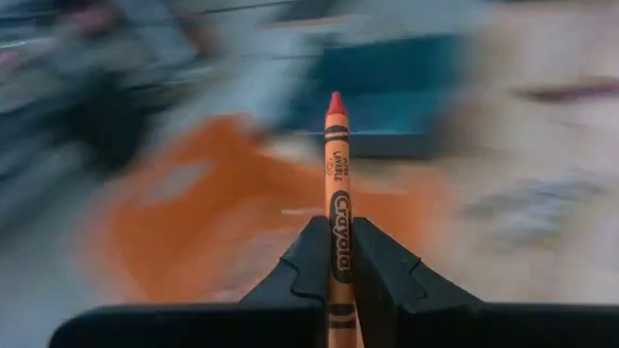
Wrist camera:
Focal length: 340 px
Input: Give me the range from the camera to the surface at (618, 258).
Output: Approximately 0.249 m.
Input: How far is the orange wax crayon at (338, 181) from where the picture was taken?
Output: It's roughly 0.112 m from the lens.
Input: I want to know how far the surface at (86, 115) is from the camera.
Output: About 2.087 m.
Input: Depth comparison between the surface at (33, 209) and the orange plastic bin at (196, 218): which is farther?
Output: The surface at (33, 209) is more distant.
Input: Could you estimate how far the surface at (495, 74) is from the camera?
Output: The depth is 0.432 m.
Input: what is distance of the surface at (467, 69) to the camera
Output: 0.424 m.
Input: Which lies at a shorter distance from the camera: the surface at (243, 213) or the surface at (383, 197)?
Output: The surface at (383, 197), it seems.
